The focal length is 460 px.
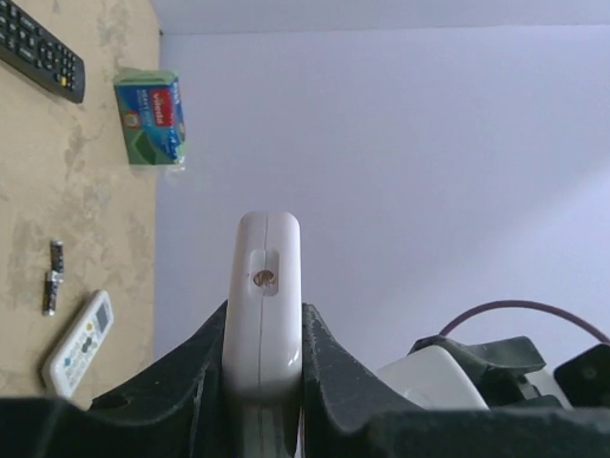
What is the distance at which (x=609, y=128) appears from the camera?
0.857m

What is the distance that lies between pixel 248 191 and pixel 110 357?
37.1 cm

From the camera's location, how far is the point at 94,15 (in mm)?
555

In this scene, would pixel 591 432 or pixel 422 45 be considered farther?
pixel 422 45

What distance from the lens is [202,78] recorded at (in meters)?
0.863

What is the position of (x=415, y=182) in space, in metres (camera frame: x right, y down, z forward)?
(0.201, -0.085, 0.841)

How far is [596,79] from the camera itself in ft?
2.859

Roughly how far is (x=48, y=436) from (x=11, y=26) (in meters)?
0.426

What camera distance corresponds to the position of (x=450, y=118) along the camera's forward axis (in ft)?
2.815

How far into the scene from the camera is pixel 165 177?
835 millimetres

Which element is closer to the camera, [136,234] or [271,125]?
[136,234]

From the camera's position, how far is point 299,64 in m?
0.869

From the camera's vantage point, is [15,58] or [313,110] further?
[313,110]

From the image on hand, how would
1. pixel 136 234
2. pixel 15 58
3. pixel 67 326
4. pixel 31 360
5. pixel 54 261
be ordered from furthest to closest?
1. pixel 136 234
2. pixel 67 326
3. pixel 54 261
4. pixel 31 360
5. pixel 15 58

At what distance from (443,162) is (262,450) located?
80.2 centimetres

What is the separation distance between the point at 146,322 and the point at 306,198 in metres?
0.344

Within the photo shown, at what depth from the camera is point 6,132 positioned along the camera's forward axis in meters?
0.381

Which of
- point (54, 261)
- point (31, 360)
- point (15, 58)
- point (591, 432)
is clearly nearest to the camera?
point (591, 432)

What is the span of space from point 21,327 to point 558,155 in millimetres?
877

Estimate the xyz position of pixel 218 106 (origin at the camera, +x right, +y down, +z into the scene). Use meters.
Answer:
(-0.161, -0.228, 0.855)

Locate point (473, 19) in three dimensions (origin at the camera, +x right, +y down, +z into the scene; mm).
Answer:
(314, -391, 861)

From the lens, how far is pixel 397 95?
2.832 feet

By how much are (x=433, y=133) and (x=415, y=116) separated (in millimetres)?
46
